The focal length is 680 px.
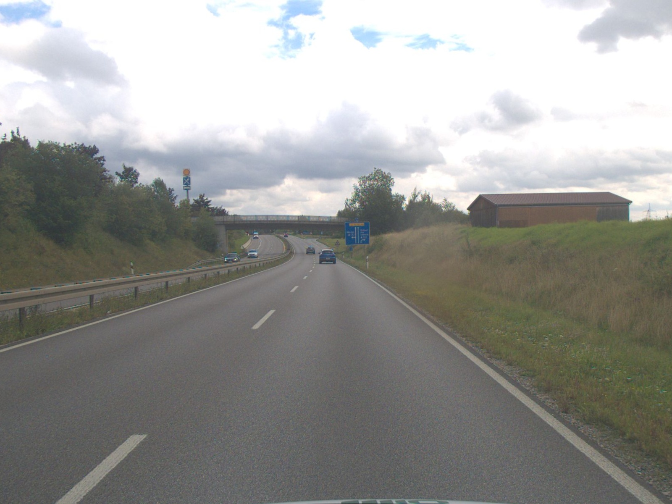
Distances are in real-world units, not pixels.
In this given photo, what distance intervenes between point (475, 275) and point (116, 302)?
16.2 m

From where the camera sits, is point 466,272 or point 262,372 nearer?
point 262,372

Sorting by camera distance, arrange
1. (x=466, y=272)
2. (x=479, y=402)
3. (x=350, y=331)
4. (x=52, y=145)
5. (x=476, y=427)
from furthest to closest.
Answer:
(x=52, y=145)
(x=466, y=272)
(x=350, y=331)
(x=479, y=402)
(x=476, y=427)

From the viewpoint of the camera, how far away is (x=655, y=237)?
1811cm

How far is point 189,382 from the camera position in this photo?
26.0 feet

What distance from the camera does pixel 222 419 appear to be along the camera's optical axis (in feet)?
20.4

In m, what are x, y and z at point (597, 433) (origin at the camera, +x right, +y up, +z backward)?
(2.29, -1.51, -5.87)

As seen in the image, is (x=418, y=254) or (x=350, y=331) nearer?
(x=350, y=331)

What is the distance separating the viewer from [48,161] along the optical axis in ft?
194

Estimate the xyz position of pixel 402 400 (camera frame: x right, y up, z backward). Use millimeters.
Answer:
(696, -1459, -7010)

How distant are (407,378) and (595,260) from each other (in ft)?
45.6

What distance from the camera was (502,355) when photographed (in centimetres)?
1009

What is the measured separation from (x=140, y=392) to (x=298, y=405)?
189 centimetres

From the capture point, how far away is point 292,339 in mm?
11811

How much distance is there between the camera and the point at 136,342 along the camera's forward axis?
1142 cm

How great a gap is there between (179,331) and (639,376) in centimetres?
819

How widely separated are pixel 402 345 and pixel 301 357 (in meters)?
2.09

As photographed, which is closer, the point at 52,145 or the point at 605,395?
the point at 605,395

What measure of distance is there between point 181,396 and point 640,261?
538 inches

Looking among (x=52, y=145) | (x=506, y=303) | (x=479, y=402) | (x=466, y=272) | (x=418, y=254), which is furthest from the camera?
(x=52, y=145)

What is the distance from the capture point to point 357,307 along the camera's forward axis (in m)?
18.5

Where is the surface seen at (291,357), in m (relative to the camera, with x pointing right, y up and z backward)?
(-0.64, -1.45, -9.83)

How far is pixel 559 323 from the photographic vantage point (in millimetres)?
15136
